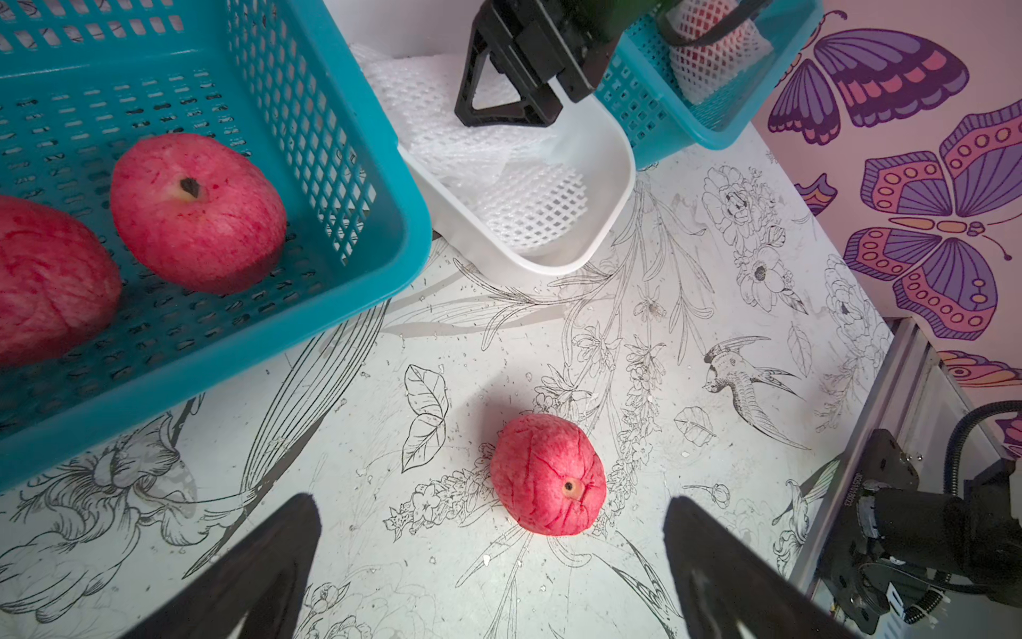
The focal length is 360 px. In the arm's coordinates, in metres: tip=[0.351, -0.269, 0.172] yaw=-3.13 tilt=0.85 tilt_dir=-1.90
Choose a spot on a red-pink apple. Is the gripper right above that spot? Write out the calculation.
Red-pink apple: pixel (548, 475)
Where the gripper would land: (410, 471)
Offset right in the image ~ 0.070 m
Offset up in the image ~ -0.001 m
Image right, in the arm's axes = (cos(yaw), sin(yaw)) = (cos(-3.13), sin(-3.13)) = (-1.000, -0.012)
Image up, in the arm's axes = (-sin(yaw), cos(yaw)) = (0.012, -1.000)
Move = offset right * image right + offset up * image up = 0.070 * (-1.000, -0.012) + (-0.001) * (0.012, -1.000) = (-0.070, 0.000) m
Goal = tip + move = (0.351, -0.269) + (-0.070, 0.000) = (0.281, -0.269) m
Length of the move = sqrt((-0.070)**2 + 0.000**2) = 0.070 m
Lined up (within 0.02 m)? 0.070 >= 0.02, so no
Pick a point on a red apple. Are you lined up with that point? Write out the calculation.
Red apple: pixel (200, 216)
Where the gripper would land: (410, 471)
Offset right in the image ~ -0.113 m
Offset up in the image ~ 0.110 m
Image right, in the arm's axes = (cos(yaw), sin(yaw)) = (cos(-3.13), sin(-3.13)) = (-1.000, -0.012)
Image up, in the arm's axes = (-sin(yaw), cos(yaw)) = (0.012, -1.000)
Move = offset right * image right + offset up * image up = -0.113 * (-1.000, -0.012) + 0.110 * (0.012, -1.000) = (0.114, -0.109) m
Goal = tip + move = (0.351, -0.269) + (0.114, -0.109) = (0.465, -0.378) m
Length of the move = sqrt(0.114**2 + (-0.109)**2) = 0.158 m
Lined up (within 0.02 m)? 0.158 >= 0.02, so no
